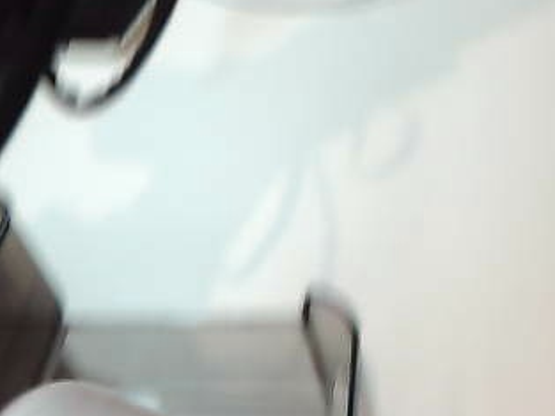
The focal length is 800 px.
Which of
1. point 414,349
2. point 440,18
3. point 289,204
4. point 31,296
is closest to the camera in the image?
point 31,296

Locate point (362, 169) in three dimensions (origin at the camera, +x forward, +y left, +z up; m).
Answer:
(0.389, -0.041, 0.019)

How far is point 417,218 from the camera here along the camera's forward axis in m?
0.361

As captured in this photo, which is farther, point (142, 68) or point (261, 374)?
point (142, 68)

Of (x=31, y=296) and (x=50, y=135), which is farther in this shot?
(x=50, y=135)

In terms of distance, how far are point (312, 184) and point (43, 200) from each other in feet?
0.484

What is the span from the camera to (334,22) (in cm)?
47.4

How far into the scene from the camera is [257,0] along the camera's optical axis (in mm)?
508

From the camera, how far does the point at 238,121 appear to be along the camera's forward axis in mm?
434

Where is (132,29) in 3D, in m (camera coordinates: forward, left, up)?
(0.504, 0.093, 0.114)

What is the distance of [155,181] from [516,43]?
20.2cm

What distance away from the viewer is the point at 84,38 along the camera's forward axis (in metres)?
0.512

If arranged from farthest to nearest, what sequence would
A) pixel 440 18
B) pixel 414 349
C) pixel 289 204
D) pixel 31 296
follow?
1. pixel 440 18
2. pixel 289 204
3. pixel 414 349
4. pixel 31 296

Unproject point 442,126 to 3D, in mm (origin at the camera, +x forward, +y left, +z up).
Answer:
(396, -81, 40)

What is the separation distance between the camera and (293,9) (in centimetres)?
49.3

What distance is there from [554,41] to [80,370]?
0.933 feet

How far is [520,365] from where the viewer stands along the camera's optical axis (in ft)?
1.001

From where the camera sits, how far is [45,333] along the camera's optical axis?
22.9 centimetres

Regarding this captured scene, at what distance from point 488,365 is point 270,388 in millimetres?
83

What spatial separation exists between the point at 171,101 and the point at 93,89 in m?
0.059

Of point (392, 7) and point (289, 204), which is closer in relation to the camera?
point (289, 204)

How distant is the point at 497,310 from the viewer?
1.057 ft

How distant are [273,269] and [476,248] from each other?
0.087m
